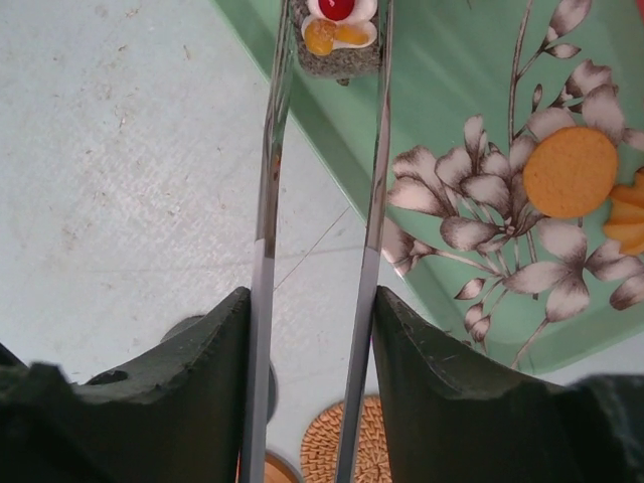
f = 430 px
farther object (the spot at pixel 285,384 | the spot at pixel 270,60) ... The spot at pixel 285,384.
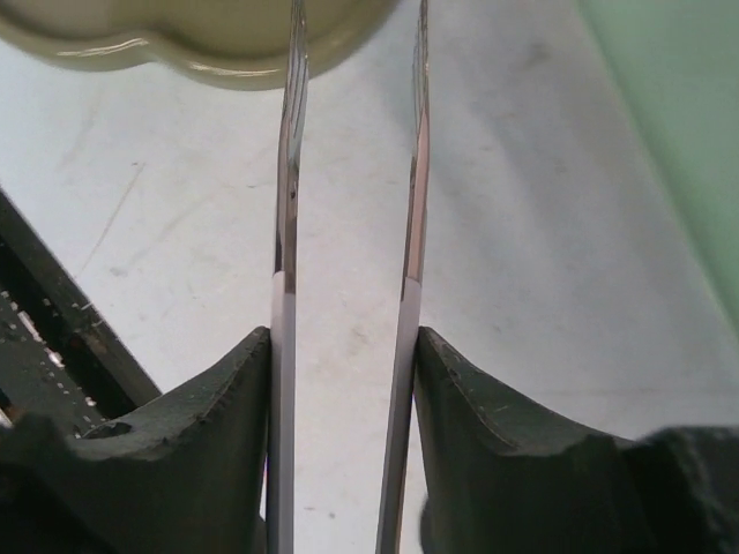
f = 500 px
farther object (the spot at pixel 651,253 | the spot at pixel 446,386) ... The spot at pixel 651,253.
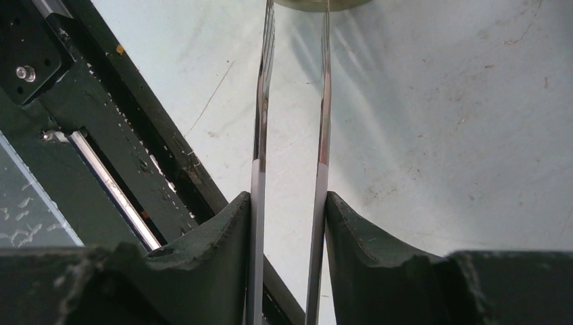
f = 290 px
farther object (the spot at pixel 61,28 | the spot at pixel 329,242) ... The spot at pixel 61,28.
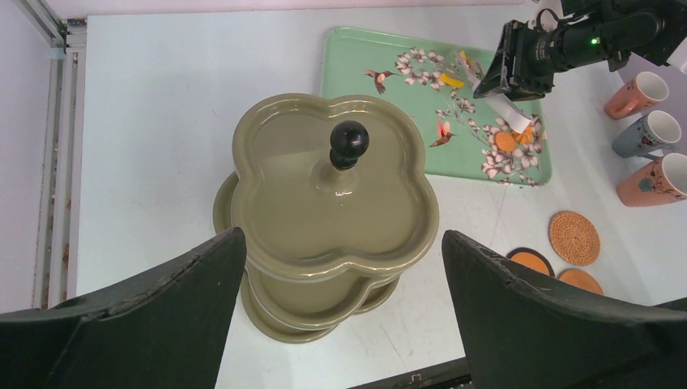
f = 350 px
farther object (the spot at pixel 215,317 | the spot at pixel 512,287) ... The spot at pixel 215,317.
